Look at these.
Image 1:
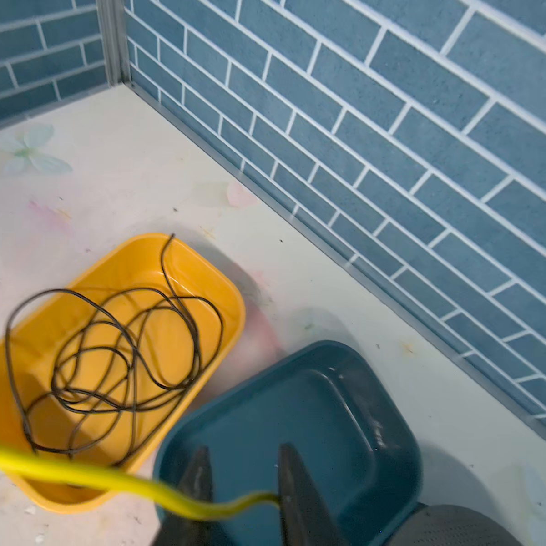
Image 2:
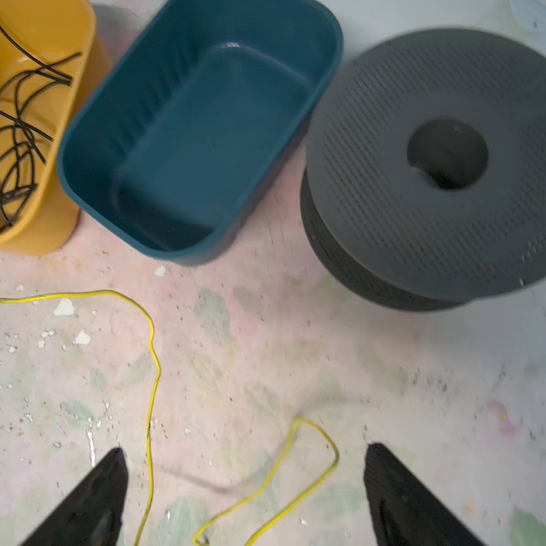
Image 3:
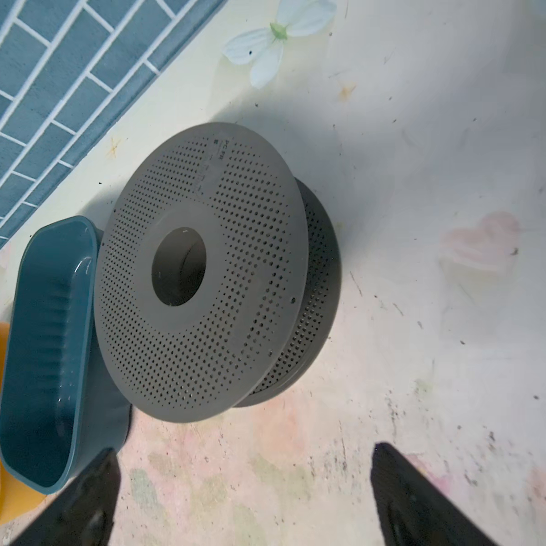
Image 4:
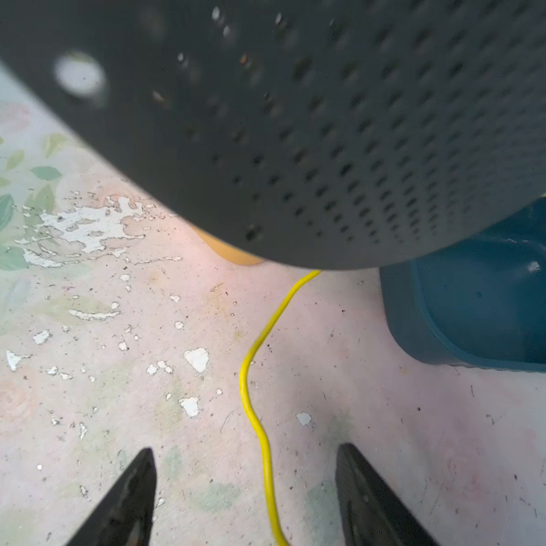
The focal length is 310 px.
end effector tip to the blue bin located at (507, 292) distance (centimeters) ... 36.8
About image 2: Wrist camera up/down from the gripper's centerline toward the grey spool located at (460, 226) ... up
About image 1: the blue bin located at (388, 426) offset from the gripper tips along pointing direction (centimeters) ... 17.3
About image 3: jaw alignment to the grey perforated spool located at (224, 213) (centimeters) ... left 0.9 and up 3.5
